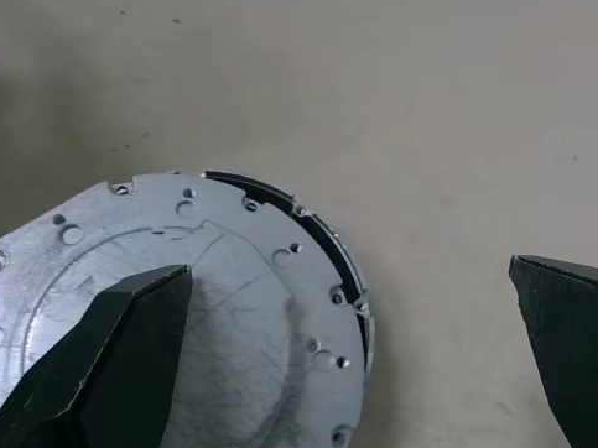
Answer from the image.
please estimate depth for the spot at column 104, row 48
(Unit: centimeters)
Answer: Approx. 20.2 centimeters
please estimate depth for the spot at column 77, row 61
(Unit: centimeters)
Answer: Approx. 19.7 centimeters
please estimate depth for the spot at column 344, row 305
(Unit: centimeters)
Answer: Approx. 11.1 centimeters
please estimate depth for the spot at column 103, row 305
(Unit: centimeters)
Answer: Approx. 7.6 centimeters
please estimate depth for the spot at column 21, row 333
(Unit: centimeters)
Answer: Approx. 9.6 centimeters
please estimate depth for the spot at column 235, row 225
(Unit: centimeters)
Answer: Approx. 11.2 centimeters
